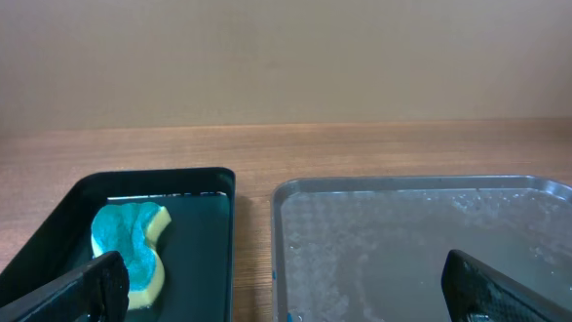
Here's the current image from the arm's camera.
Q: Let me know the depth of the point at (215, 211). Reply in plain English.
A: 385 millimetres from the camera.
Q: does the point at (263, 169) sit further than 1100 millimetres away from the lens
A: no
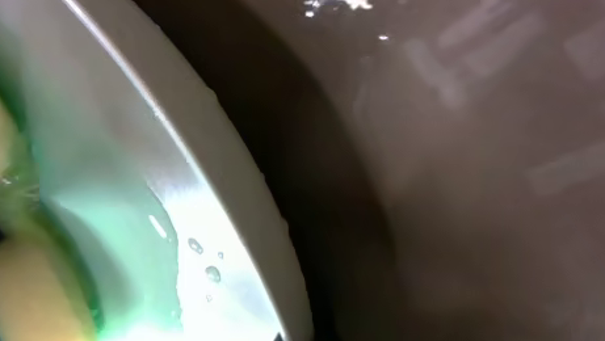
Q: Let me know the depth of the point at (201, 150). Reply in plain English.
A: 69 millimetres from the camera.
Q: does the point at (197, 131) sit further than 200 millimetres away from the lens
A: no
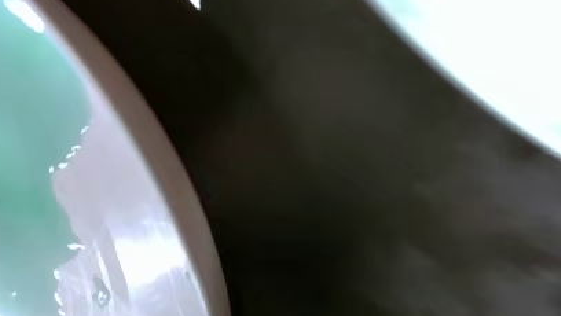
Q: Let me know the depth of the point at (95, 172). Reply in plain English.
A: 99 millimetres from the camera.
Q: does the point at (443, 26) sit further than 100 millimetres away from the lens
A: no
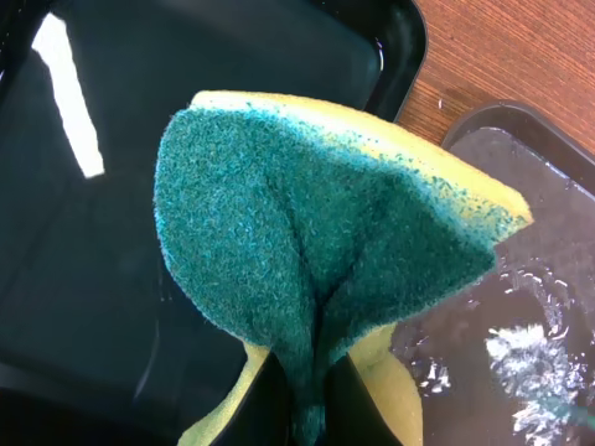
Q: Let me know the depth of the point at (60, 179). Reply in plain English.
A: 204 millimetres from the camera.
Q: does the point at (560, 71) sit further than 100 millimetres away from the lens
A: yes
